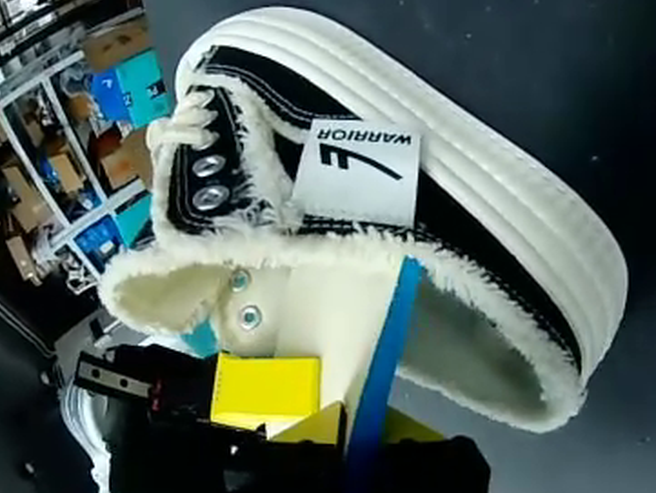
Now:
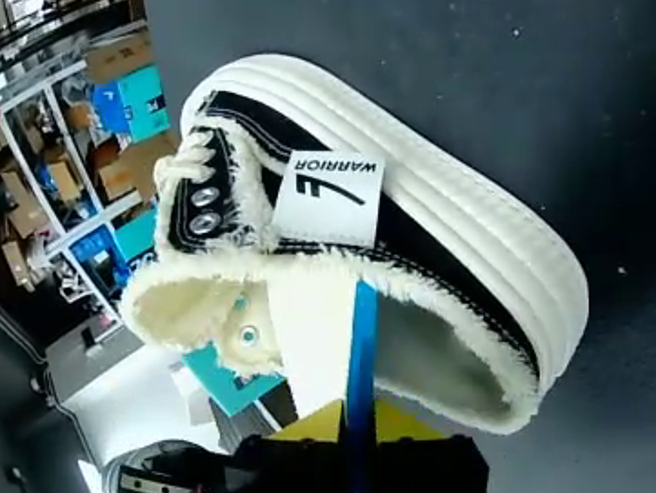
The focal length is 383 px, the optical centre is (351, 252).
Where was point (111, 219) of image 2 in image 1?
[115, 208]
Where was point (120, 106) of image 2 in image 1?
[119, 93]
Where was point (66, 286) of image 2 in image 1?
[72, 278]
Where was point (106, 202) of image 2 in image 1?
[109, 192]
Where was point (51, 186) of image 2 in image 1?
[53, 178]
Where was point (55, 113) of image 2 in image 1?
[54, 105]
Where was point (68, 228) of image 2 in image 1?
[72, 219]
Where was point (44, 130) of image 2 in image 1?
[44, 122]
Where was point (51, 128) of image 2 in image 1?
[51, 120]
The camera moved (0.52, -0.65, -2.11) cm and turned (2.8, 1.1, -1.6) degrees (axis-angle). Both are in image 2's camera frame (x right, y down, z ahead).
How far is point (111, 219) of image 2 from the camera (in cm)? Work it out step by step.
Match in image 1: (115, 208)
Lens distortion: too large to triangulate
Depth ~ 246.4 cm
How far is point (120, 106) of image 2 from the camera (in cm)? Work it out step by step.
Match in image 1: (119, 93)
Lens distortion: too large to triangulate
Depth ~ 115.7 cm
